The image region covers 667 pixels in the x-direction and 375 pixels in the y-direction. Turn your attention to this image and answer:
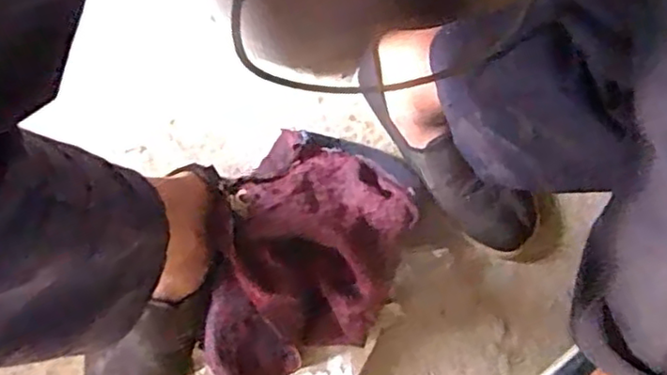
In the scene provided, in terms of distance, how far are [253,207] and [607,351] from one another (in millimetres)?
414

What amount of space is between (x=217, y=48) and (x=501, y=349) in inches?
16.99

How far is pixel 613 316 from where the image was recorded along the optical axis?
0.826ft

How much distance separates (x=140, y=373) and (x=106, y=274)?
0.20 metres

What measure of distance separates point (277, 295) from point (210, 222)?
0.330 ft

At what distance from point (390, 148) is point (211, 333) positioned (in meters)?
0.25

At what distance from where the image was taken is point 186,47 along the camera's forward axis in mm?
718

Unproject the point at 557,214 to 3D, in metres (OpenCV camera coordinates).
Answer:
(0.226, 0.028, 0.611)

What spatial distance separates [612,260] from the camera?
0.25 meters

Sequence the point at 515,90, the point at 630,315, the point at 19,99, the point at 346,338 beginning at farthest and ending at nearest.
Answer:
the point at 346,338 > the point at 515,90 > the point at 19,99 > the point at 630,315

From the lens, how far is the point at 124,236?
0.46 m

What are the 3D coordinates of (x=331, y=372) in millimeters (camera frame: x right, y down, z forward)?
(1, 169, 595)

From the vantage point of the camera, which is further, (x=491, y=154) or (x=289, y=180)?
(x=289, y=180)

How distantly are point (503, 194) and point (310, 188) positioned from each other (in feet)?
0.62

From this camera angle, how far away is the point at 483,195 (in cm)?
60.5

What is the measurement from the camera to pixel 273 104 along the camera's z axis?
0.71 m

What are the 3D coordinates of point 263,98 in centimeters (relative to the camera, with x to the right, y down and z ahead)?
(-7.1, -9.7, 71.4)

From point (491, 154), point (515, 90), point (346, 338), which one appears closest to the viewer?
point (515, 90)

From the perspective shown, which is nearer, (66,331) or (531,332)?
(66,331)

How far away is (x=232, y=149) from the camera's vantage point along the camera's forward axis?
0.71 meters

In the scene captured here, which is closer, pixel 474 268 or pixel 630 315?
pixel 630 315

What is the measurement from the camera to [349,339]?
0.58 m

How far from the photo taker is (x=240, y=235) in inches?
22.76
